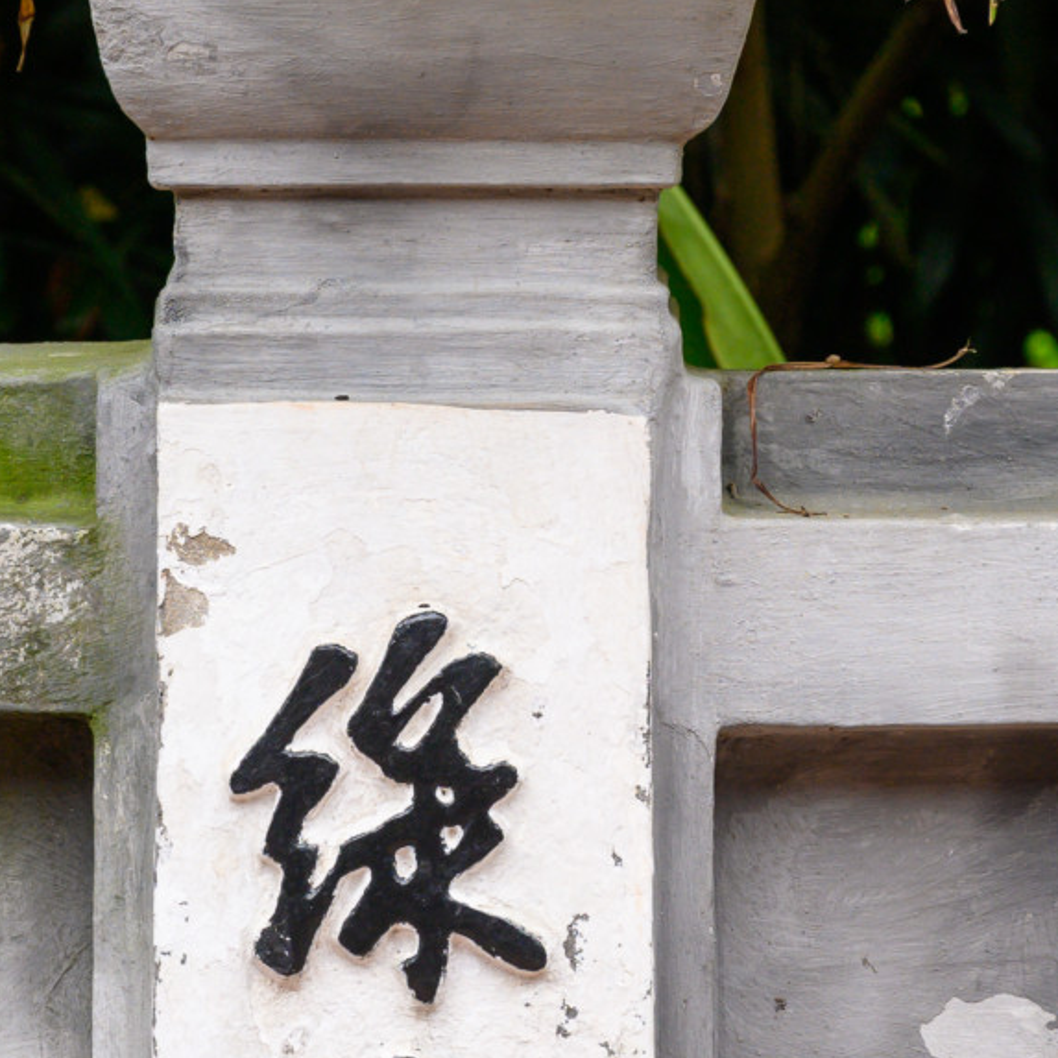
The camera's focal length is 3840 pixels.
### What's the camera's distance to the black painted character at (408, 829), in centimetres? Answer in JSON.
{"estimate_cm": 160.7}

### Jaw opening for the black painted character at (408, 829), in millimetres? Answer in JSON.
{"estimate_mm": 119}

